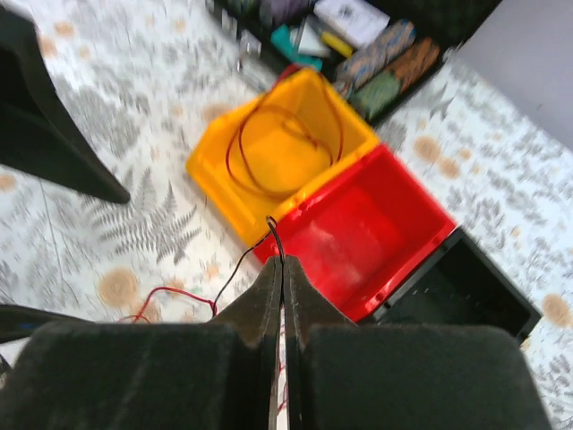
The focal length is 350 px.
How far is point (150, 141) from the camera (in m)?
0.425
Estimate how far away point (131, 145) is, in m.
0.420
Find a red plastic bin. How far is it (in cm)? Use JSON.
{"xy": [363, 232], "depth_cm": 43.1}
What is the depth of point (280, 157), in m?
0.444
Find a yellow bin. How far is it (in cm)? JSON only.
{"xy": [285, 161], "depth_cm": 44.3}
